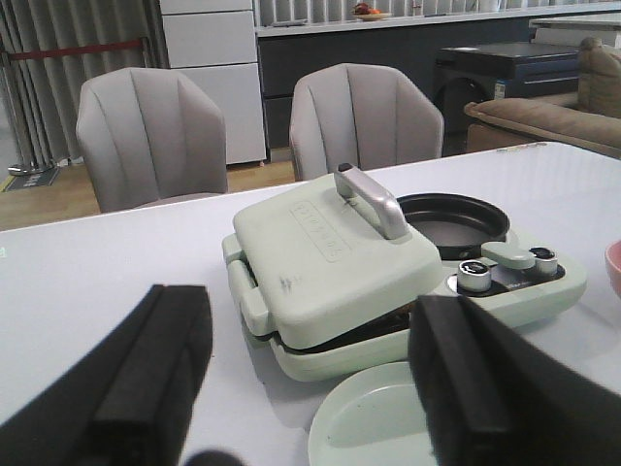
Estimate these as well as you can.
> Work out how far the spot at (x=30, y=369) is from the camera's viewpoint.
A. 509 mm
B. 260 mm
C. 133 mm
A
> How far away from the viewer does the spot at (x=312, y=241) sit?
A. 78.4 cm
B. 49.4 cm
B
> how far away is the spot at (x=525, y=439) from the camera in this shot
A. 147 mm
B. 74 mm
B
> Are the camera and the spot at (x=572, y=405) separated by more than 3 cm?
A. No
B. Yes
B
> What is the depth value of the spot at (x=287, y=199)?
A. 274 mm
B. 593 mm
B
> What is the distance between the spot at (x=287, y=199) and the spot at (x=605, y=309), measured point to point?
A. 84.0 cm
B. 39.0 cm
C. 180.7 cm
B
